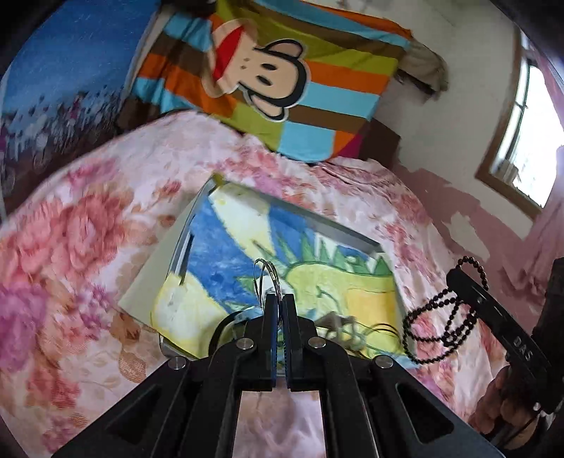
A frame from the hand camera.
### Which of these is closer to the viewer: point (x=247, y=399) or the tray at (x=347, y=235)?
Out of point (x=247, y=399) and the tray at (x=347, y=235), closest to the camera is point (x=247, y=399).

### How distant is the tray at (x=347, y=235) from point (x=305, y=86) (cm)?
The actual distance between point (x=305, y=86) and the tray at (x=347, y=235) is close to 120.5 cm.

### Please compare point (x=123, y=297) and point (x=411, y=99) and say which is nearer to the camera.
Point (x=123, y=297) and point (x=411, y=99) differ in depth, and the closer of them is point (x=123, y=297).

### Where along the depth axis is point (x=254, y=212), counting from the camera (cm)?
The camera sees point (x=254, y=212) at a depth of 33.4 cm.

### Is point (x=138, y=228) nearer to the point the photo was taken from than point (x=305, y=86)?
Yes

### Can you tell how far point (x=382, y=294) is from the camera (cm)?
The z-distance from the camera to point (x=382, y=294) is 35.0 cm.

